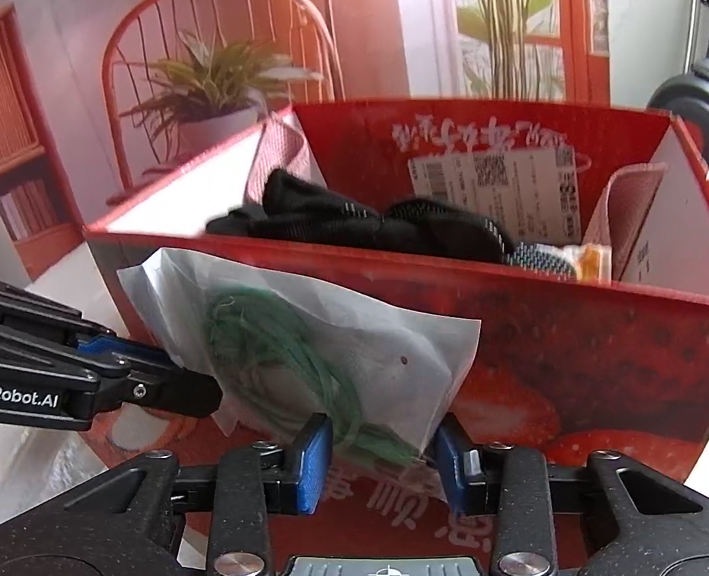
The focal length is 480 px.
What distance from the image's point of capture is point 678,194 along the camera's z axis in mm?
210

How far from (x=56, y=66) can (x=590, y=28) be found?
95.5cm

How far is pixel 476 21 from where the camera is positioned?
27.74 inches

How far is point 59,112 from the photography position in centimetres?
72.7

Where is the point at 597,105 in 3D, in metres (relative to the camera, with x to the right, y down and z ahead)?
(0.164, -0.128, 0.286)

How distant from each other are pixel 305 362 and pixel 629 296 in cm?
9.9

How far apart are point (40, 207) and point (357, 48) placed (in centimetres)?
67.9

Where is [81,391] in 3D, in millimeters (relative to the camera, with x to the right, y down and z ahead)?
(-84, 31, 129)

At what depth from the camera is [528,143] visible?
323 millimetres

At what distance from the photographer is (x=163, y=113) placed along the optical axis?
76.2 cm

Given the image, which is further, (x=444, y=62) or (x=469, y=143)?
(x=444, y=62)

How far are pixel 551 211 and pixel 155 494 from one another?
0.337m

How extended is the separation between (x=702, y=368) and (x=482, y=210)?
262 millimetres

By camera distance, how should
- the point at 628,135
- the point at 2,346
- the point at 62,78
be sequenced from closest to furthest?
1. the point at 2,346
2. the point at 628,135
3. the point at 62,78

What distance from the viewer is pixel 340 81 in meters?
0.764

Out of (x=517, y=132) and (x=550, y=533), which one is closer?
(x=550, y=533)

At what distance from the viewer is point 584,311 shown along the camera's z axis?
13.0cm

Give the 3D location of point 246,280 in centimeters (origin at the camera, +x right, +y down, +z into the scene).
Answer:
(-3.5, -0.3, 15.4)

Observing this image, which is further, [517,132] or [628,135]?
[517,132]

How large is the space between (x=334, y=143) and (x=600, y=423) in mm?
318

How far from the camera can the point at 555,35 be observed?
714 millimetres

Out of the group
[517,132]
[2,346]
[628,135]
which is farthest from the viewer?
[517,132]

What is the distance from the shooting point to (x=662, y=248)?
20.4 cm
